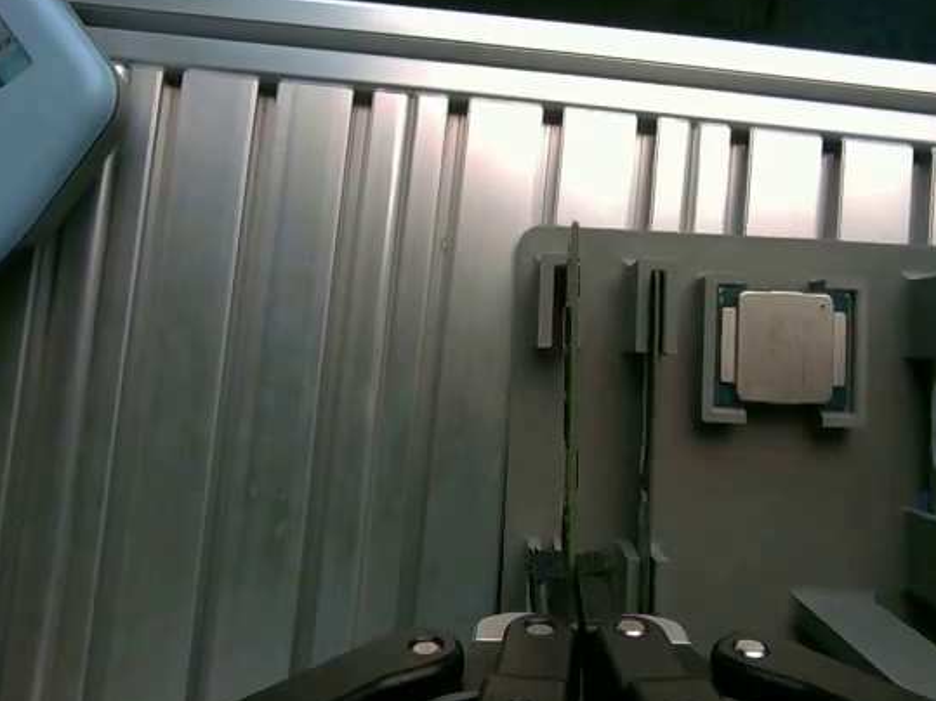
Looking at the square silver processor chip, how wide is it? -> I'd put it at 38 mm.
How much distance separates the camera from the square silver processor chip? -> Roughly 261 mm from the viewpoint.
